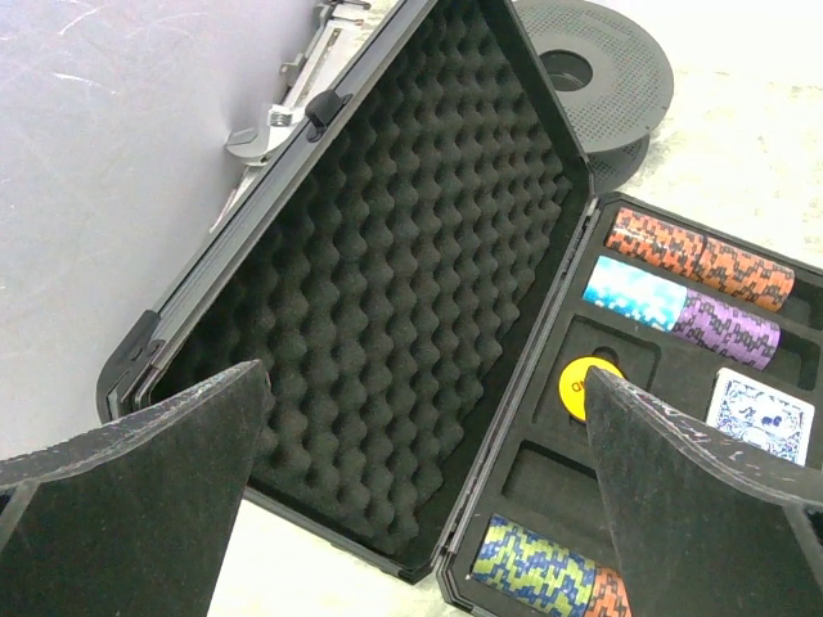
1. What is the projected distance from the fingertips to the yellow BIG BLIND button at (x=570, y=386) along the approach direction?
approx. 0.131 m
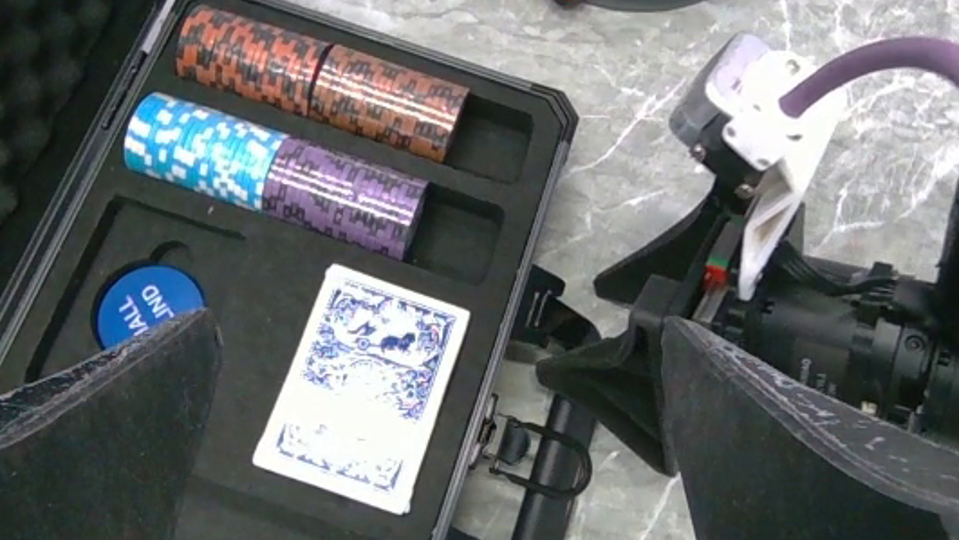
2. What is the projected distance from the fingertips to the blue-backed card deck at (x=362, y=391) along the approach direction?
approx. 0.079 m
